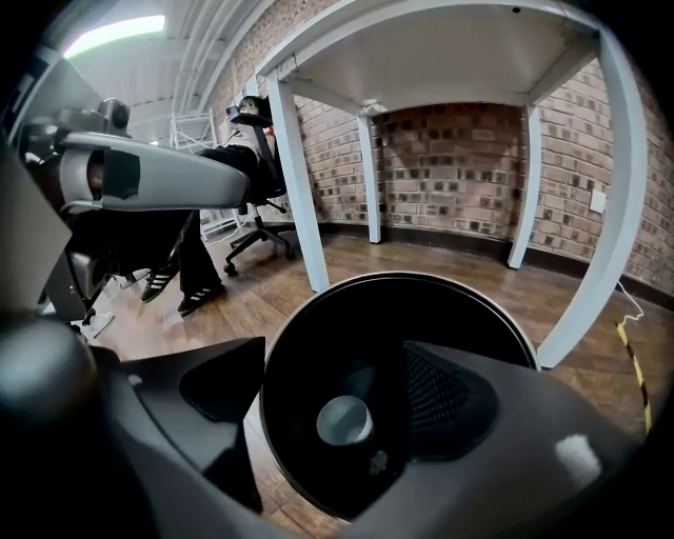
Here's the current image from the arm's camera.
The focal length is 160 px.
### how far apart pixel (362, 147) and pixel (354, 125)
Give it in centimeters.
18.6 centimeters

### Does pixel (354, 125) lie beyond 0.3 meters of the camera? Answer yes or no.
Yes

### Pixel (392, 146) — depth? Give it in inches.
24.9 inches

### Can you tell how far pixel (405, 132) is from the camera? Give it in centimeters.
56.2 centimeters

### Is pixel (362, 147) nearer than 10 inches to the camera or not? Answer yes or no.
No

